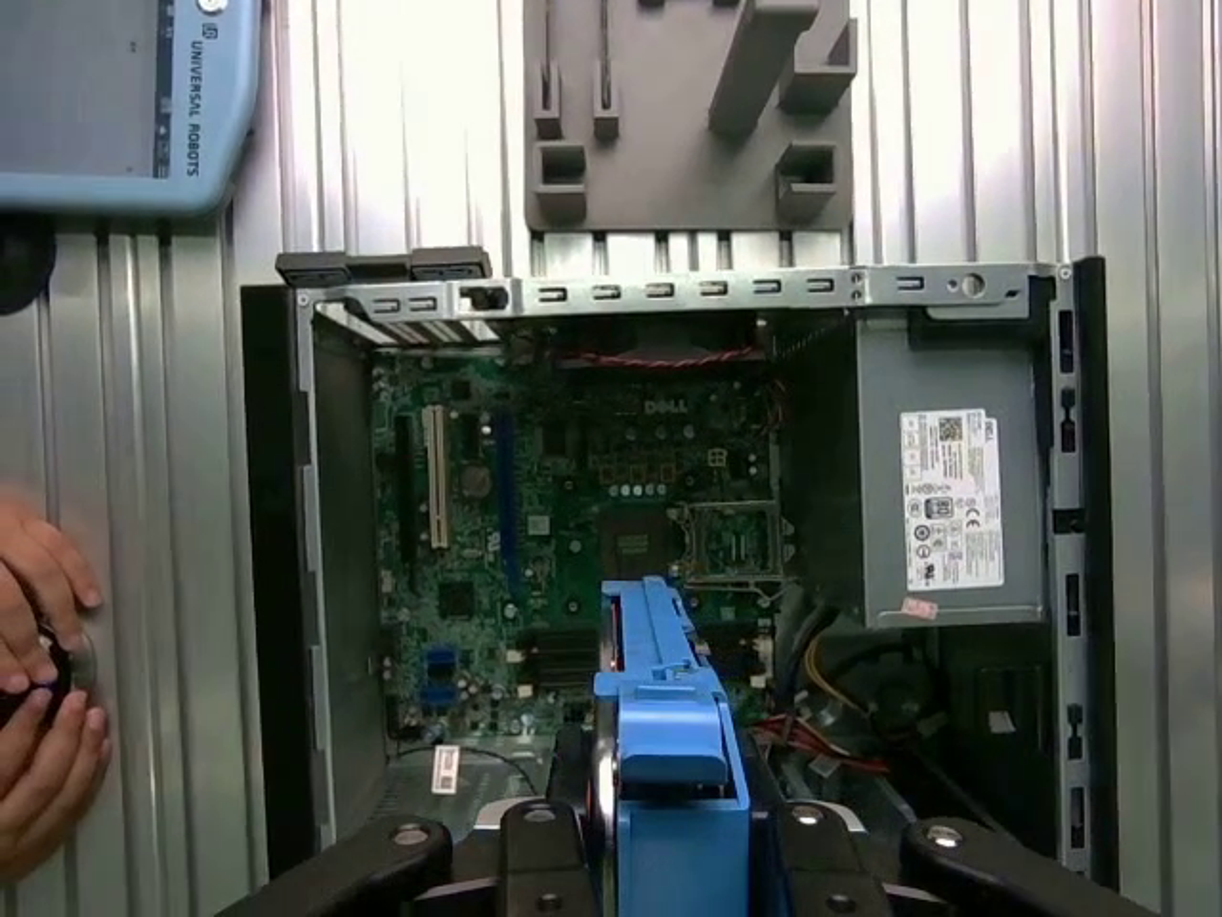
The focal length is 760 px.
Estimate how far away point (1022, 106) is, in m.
0.484
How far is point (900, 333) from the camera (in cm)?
32.4
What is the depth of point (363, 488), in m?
0.445
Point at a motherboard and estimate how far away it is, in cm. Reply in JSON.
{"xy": [537, 482], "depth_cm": 46.4}
